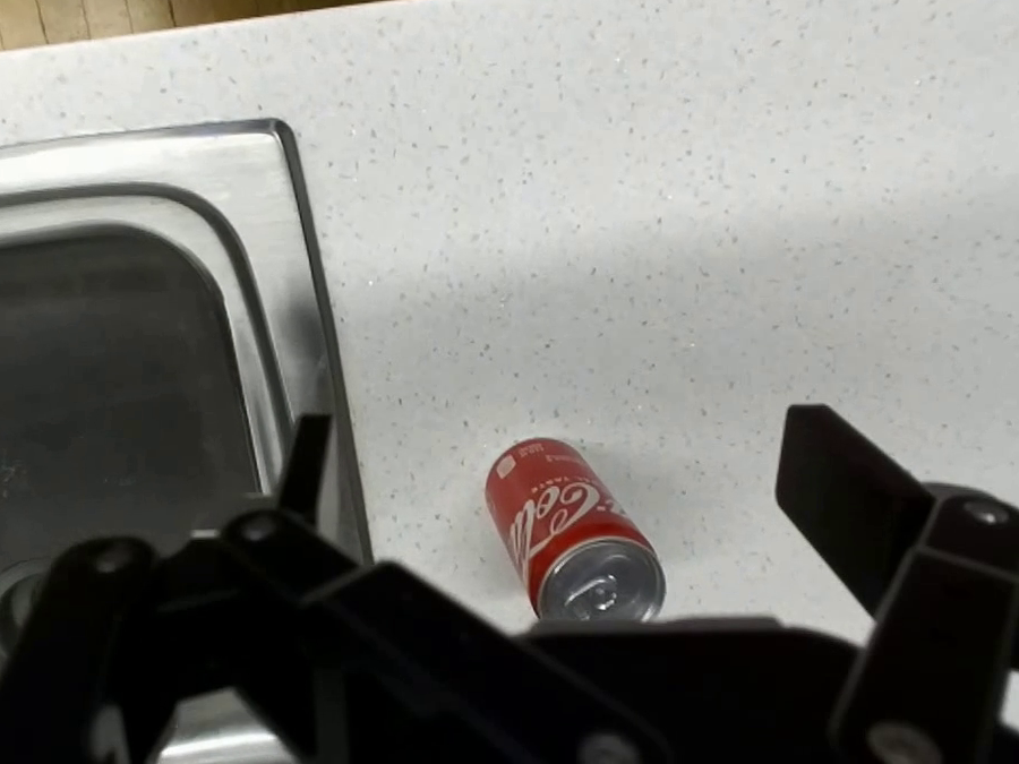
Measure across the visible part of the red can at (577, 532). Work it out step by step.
Actual size ≈ 5.3 cm
Edge pixels: (512, 562), (624, 512)
Size in the image = √((624 − 512)² + (562 − 512)²) = 123 px
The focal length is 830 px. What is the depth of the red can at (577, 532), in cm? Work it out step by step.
Distance = focal length × actual size ÷ size in the image = 830 × 5.3 ÷ 123 = 35.8 cm
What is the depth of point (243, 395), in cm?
41.0
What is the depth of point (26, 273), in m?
0.50
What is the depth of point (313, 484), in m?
0.13
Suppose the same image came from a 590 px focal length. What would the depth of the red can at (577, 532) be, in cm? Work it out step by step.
Distance = focal length × actual size ÷ size in the image = 590 × 5.3 ÷ 123 = 25.4 cm
